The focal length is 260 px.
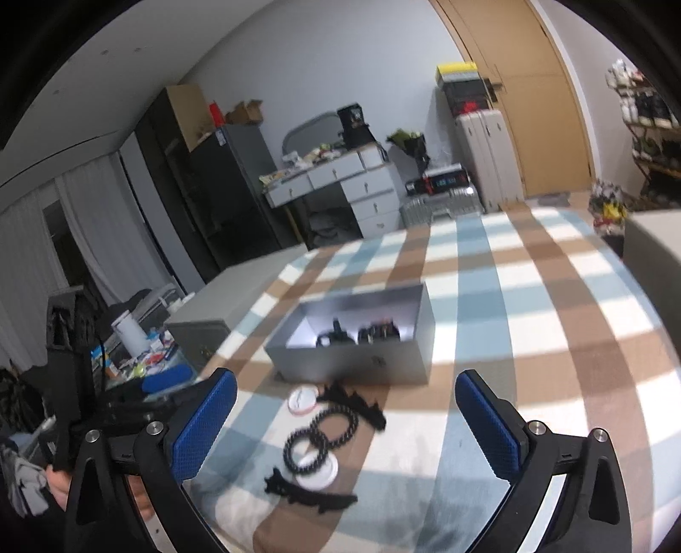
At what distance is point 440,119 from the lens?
1574mm

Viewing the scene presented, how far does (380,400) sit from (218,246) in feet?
8.266

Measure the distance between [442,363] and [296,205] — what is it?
209.4 centimetres

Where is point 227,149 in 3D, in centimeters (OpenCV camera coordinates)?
(-94.7, -113.9, 167.5)

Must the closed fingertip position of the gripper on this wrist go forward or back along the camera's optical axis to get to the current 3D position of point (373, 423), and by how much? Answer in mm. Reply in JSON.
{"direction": "forward", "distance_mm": 90}

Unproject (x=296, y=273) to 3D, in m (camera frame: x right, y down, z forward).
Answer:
(-0.131, -0.054, 0.659)

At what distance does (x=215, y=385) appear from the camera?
0.091 metres

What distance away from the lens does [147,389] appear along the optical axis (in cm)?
17.8

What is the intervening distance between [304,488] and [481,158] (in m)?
1.661

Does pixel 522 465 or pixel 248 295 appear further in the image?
pixel 248 295

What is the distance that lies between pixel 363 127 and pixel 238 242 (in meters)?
1.452

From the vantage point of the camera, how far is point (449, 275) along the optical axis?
0.396 meters

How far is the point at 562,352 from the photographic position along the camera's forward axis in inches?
7.45

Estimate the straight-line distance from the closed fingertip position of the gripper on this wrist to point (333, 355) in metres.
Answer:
0.132

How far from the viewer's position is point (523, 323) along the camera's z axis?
0.809 ft

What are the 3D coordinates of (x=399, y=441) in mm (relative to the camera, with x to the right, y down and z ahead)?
(44, 127, 198)

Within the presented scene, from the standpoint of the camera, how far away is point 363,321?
344mm

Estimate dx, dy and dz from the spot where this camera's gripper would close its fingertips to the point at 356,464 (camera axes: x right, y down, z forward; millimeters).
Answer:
(6, 110, 63)

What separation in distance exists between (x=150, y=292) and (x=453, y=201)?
2.280m

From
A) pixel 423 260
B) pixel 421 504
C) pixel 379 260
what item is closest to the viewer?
pixel 421 504

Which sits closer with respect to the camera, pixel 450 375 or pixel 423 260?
pixel 450 375

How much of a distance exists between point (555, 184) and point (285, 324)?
2.319 meters

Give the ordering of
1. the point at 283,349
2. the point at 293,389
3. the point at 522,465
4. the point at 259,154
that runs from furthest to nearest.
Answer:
the point at 259,154 → the point at 293,389 → the point at 283,349 → the point at 522,465

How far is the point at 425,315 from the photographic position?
0.847ft

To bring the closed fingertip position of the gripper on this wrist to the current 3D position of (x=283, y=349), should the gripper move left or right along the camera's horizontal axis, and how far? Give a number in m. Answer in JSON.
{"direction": "left", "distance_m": 0.072}

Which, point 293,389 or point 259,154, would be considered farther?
point 259,154

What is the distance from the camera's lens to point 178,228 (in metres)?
2.377
